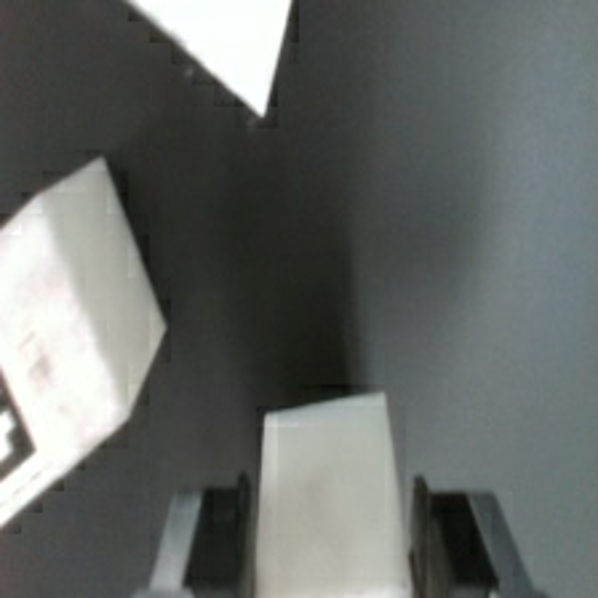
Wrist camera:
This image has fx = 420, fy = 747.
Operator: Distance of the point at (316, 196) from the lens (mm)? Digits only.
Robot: 114
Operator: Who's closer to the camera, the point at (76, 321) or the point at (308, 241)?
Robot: point at (76, 321)
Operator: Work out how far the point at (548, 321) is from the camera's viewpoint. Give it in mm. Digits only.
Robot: 123
